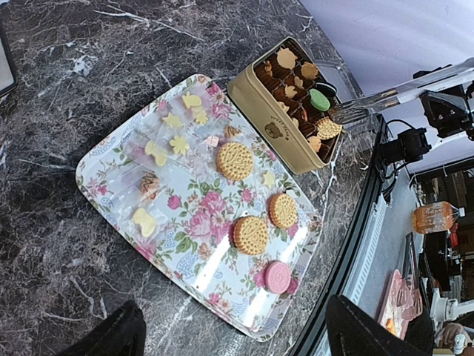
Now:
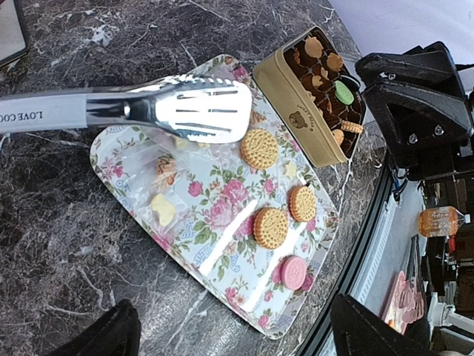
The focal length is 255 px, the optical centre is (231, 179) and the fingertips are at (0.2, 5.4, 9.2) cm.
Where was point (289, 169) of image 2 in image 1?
[267, 178]
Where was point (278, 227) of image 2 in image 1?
[257, 234]
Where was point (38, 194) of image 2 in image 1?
[32, 213]
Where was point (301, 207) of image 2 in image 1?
[280, 214]
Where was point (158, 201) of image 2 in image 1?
[139, 214]
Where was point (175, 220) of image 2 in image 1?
[156, 232]
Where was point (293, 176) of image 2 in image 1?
[272, 184]
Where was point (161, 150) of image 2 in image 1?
[145, 171]
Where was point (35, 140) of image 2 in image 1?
[28, 165]
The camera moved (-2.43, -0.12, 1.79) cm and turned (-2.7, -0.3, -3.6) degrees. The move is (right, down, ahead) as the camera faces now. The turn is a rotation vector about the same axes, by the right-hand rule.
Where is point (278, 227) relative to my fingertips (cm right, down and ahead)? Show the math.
Match in image 1: (257, 234)
Lens distortion: small
Corrected for the turn = (257, 234) rotated by (2.7, 0.3, 3.6) degrees = (255, 223)
Disparity in x = 255 - 278 = -23 px
Pixels from centre = 255 - 231 = 24 px
Depth = (focal length · move right - pixels from centre · move ahead) / disparity = (255 · (-2.43) - 24 · 1.79) / (-23) = (-619.65 - 42.96) / (-23) = -662.61 / (-23) = 28.8 cm
Right of the camera ≈ 5.5 cm
Down from the camera ≈ 5.6 cm
From the fingertips = (right, down, depth) - fingertips = (5.5, 5.6, 28.8) - (0.2, 5.4, 9.2) = (5.3, 0.2, 19.6) cm
Would closing now pinch that exact spot? no
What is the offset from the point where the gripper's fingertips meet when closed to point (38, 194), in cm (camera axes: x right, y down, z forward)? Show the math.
Match in image 1: (32, 213)
Lens distortion: too large to triangulate
Depth by eye ≈ 16.0 cm
Right of the camera ≈ -15.2 cm
Down from the camera ≈ 1.2 cm
From the fingertips = (right, down, depth) - fingertips = (-15.2, 1.2, 16.0) - (0.2, 5.4, 9.2) = (-15.4, -4.2, 6.8) cm
Would closing now pinch that exact spot? no
